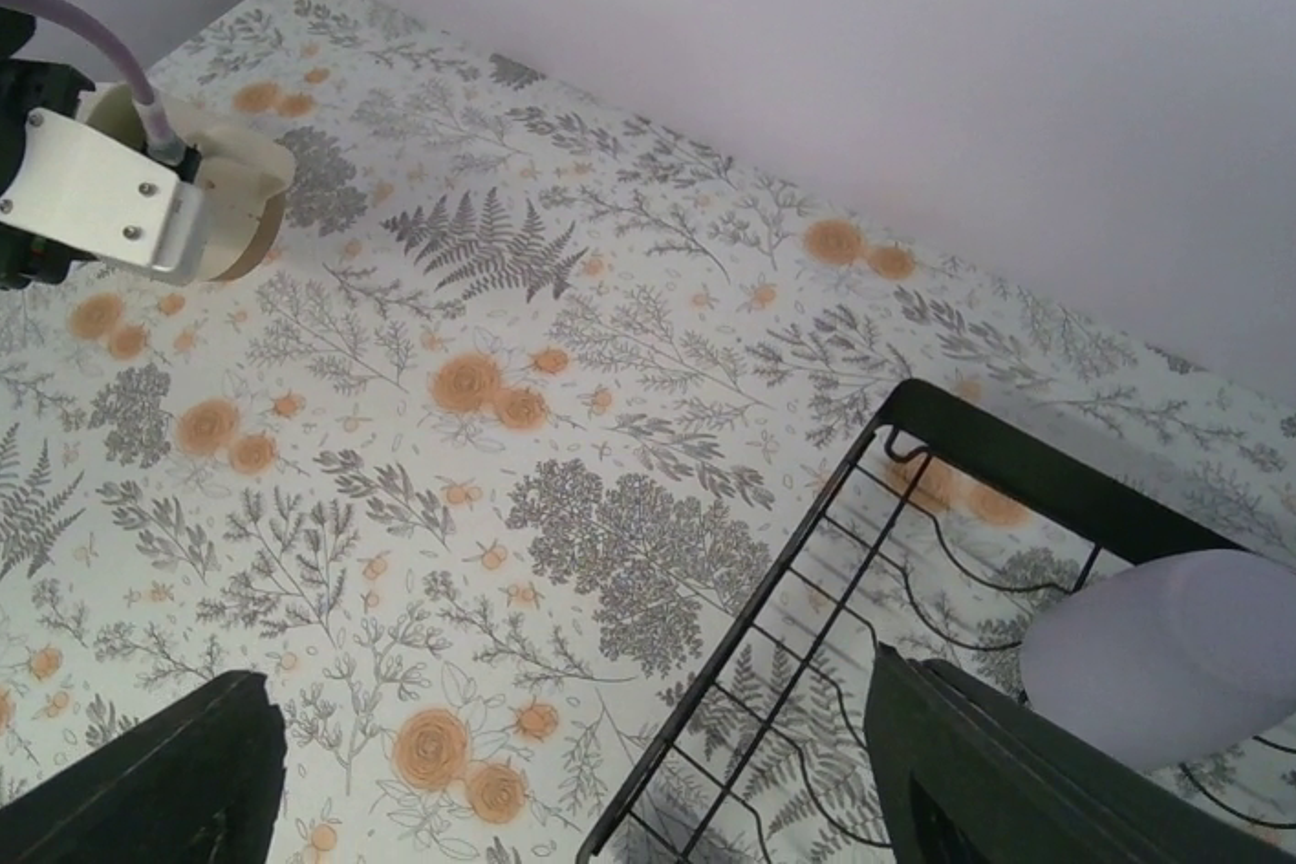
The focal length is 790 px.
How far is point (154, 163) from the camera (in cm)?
33.0
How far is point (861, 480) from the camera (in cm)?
45.0
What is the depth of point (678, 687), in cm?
40.5
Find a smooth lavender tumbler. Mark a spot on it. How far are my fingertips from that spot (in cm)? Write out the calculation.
Where the fingertips would meet: at (590, 711), depth ~ 9.5 cm
Smooth lavender tumbler: at (1177, 654), depth ~ 27.4 cm
Ahead = object depth - fingertip depth = 27.4 - 9.5 = 17.9 cm
Right of the fingertips ~ 21.1 cm
Down from the fingertips ~ 4.5 cm
Total distance = sqrt(ahead**2 + right**2 + down**2) = sqrt(17.9**2 + 21.1**2 + 4.5**2) = 28.0 cm
